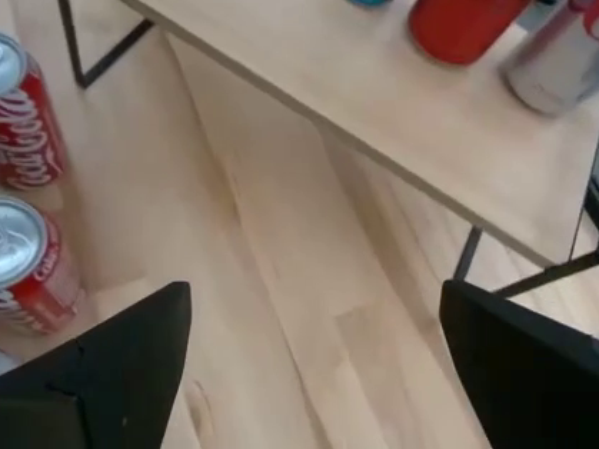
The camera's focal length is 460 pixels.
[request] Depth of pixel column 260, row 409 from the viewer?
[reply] 14.3 inches
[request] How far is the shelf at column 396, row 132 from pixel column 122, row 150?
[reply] 9.6 inches
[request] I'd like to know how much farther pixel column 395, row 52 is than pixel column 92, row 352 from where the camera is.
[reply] 10.9 inches
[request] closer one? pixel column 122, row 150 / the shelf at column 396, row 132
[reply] The shelf at column 396, row 132
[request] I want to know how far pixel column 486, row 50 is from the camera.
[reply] 13.6 inches
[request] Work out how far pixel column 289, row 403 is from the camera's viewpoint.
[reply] 14.6 inches
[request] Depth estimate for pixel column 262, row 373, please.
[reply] 14.7 inches
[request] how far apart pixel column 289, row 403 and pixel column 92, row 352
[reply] 12.9 inches
